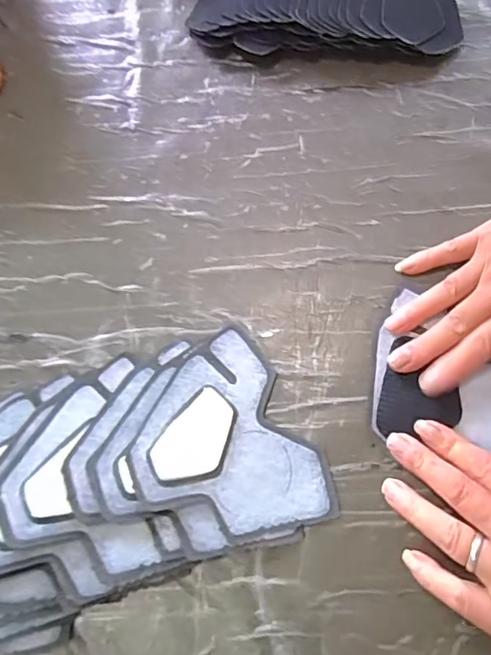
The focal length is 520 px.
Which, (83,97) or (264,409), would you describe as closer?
(264,409)

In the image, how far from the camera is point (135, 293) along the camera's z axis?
1.268ft

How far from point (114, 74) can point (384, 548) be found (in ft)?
1.30

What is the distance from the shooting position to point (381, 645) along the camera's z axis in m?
0.32

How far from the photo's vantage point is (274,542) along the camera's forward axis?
1.098ft

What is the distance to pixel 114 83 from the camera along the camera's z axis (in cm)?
42.2

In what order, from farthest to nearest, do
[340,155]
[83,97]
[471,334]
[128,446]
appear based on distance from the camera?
[83,97] → [340,155] → [128,446] → [471,334]

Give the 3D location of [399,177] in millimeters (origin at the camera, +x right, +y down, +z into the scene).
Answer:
(117, -116, 366)

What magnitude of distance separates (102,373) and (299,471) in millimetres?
141

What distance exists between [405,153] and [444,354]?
15.9cm

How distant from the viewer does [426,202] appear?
35.6 centimetres

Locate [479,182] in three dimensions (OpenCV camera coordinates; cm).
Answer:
(17.6, -11.0, 35.2)

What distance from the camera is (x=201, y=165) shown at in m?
0.40

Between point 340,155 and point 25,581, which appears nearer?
point 25,581

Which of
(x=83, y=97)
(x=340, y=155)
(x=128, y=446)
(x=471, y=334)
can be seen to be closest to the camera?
(x=471, y=334)

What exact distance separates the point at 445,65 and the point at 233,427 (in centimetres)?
31.9

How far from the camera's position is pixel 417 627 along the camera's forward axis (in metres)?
0.31

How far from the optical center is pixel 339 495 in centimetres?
33.4

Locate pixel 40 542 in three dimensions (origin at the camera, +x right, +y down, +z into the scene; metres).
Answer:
(-0.103, 0.108, 0.338)

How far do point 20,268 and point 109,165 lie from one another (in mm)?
96

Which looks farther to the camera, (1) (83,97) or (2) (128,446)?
(1) (83,97)

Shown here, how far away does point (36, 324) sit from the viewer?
396mm

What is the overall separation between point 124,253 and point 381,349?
7.67 inches
